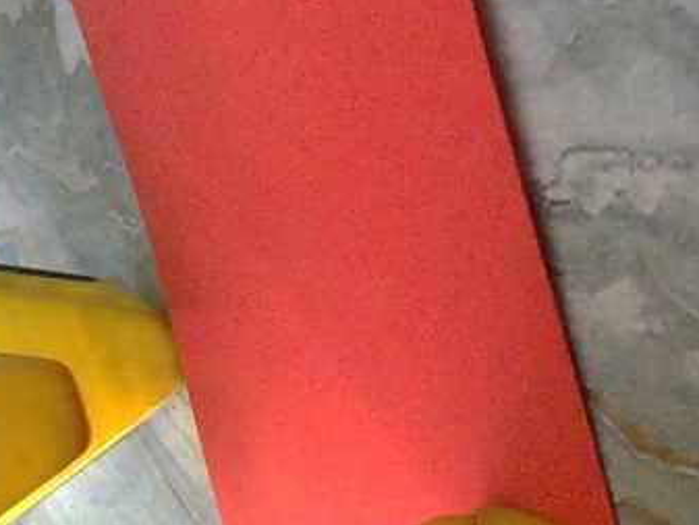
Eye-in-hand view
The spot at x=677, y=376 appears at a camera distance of 64 millimetres.
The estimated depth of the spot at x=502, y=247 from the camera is 76 millimetres.
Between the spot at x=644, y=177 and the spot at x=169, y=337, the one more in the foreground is the spot at x=644, y=177.
